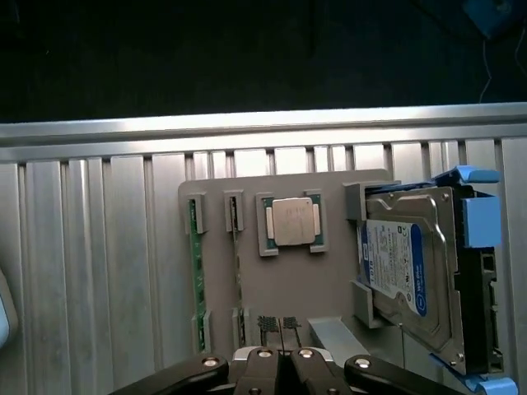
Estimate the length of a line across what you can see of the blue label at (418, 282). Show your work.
Physical size ≈ 5.7 cm
Opposite edges: (415, 224), (421, 315)
Size in the image = √((421 - 415)² + (315 - 224)²) = 91 px
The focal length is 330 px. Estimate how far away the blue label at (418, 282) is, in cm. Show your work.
Depth = focal length · physical size / size in the image = 330 · 5.7 / 91 = 20.7 cm
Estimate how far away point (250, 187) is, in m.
0.311
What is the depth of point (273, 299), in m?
0.307
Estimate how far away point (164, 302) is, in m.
0.310
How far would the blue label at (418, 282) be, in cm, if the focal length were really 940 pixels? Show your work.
Depth = focal length · physical size / size in the image = 940 · 5.7 / 91 = 58.9 cm
